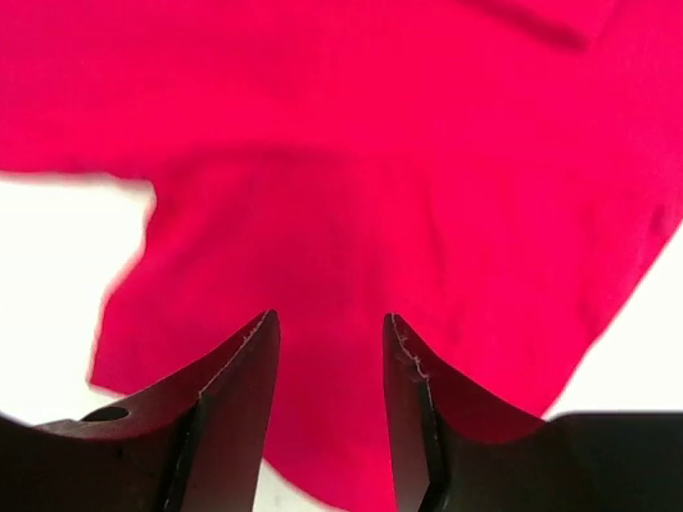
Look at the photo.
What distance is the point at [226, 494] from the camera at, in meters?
0.086 m
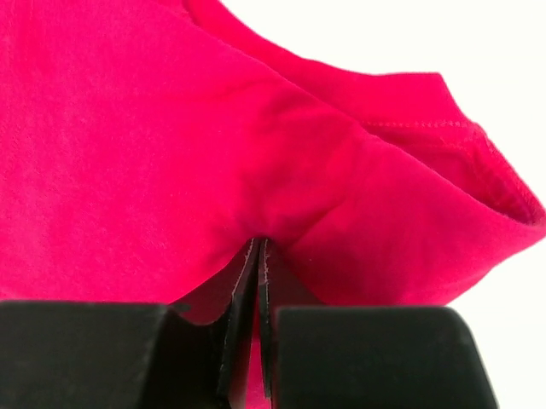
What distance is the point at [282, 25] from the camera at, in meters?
0.130 m
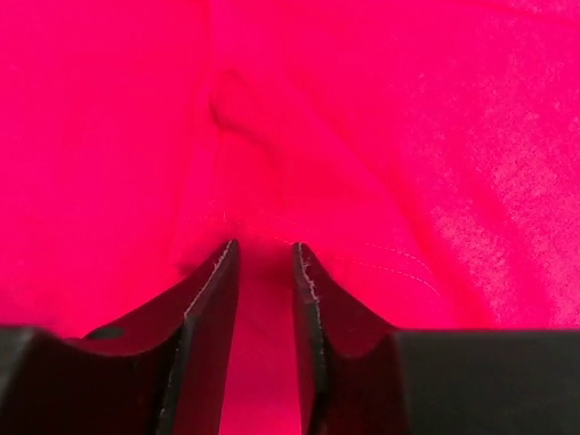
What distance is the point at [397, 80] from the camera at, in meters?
0.146 m
